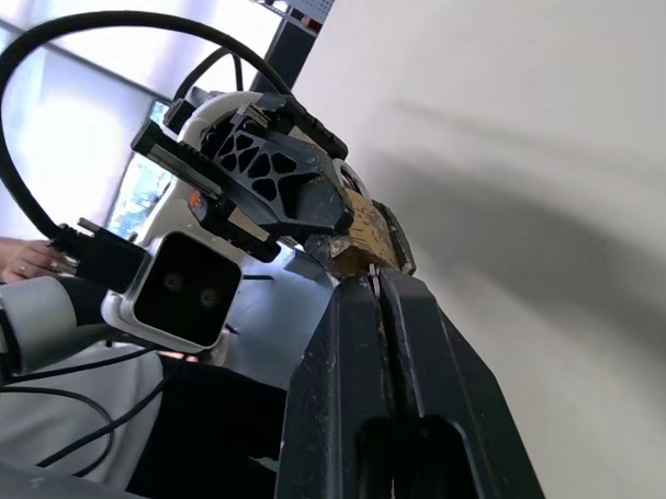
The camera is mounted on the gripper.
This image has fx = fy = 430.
Q: Which of the two, the spot at pixel x=576, y=284 or the spot at pixel x=477, y=129, is further from the camera?
A: the spot at pixel x=477, y=129
Q: Which of the two, the spot at pixel x=27, y=293 or the spot at pixel x=188, y=84, is further from the camera?
A: the spot at pixel x=27, y=293
Q: In the actual world, the spot at pixel x=27, y=293 is how far from the spot at pixel x=143, y=273?
A: 18.5 cm
Q: distance from camera to the spot at pixel x=587, y=249?
A: 17.2 cm
Q: Camera distance of the spot at pixel x=143, y=273?
A: 17.8 cm
Q: From this vantage point, how far off is the spot at pixel x=78, y=25?
A: 15.7 cm
